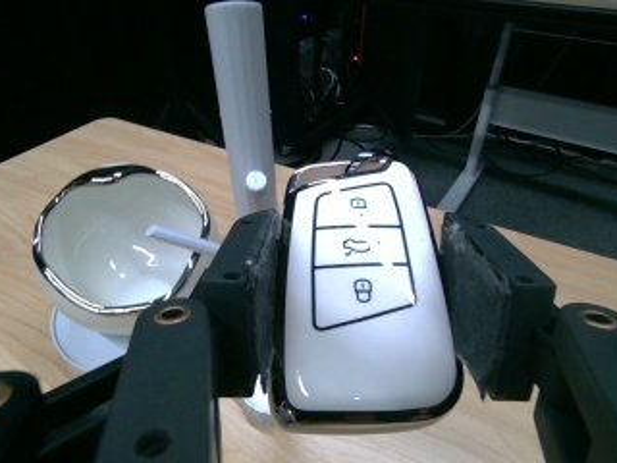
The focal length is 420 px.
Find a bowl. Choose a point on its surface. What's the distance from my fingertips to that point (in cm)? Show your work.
Where the fingertips would meet: at (358, 255), depth ≈ 11.2 cm
Bowl: at (110, 271), depth ≈ 35.3 cm
Ahead = object depth - fingertip depth = 35.3 - 11.2 = 24.1 cm
Right of the fingertips ≈ -19.0 cm
Down from the fingertips ≈ 2.7 cm
Straight-line distance = sqrt(ahead^2 + right^2 + down^2) = sqrt(24.1^2 + (-19.0)^2 + 2.7^2) = 30.8 cm
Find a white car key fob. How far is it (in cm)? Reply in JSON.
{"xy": [367, 369], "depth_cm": 7.4}
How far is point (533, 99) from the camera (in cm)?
147.5
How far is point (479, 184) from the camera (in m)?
1.75
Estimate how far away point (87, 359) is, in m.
0.32
